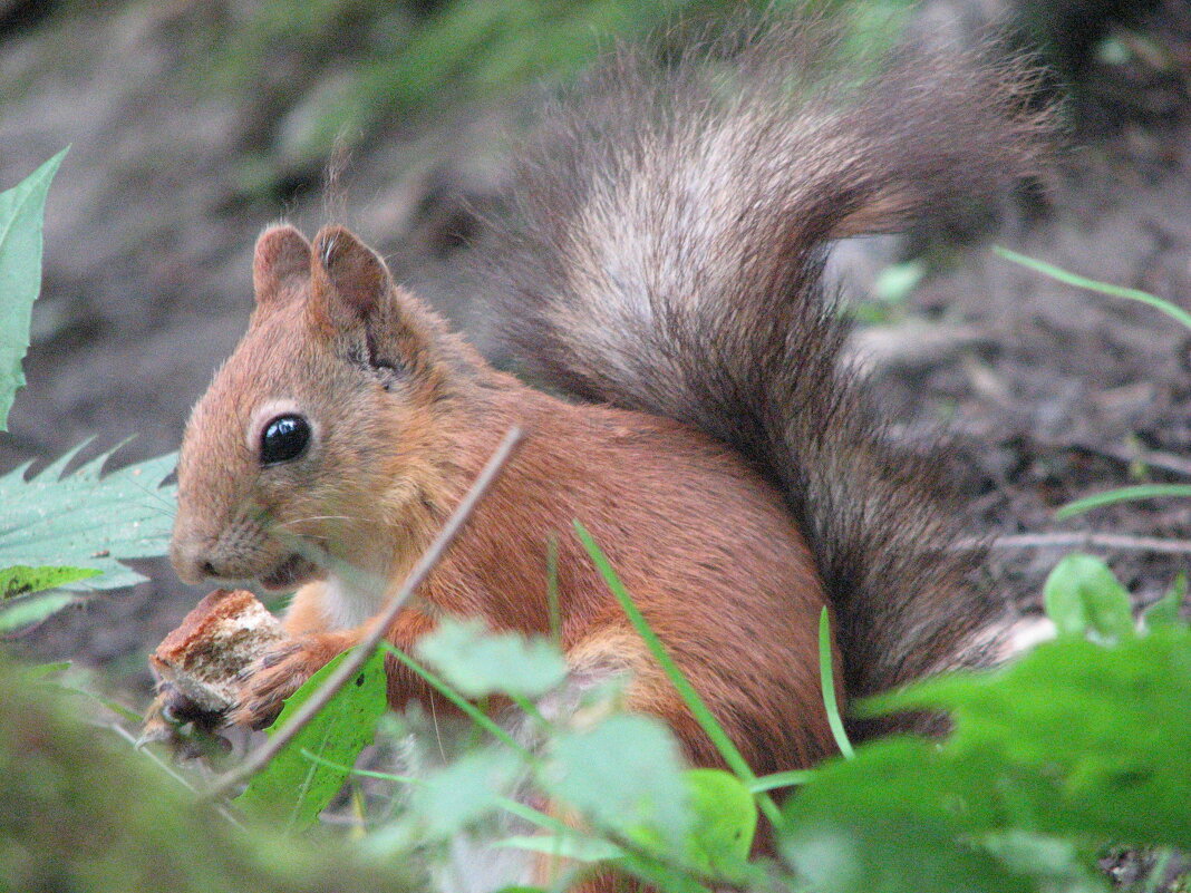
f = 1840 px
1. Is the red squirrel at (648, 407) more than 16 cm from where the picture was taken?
Yep
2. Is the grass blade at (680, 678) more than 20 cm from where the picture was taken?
Yep
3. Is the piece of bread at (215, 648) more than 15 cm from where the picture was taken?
Yep
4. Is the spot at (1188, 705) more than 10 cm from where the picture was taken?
Yep
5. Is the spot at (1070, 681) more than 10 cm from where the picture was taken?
Yep
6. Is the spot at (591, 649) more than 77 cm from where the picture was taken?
Nope
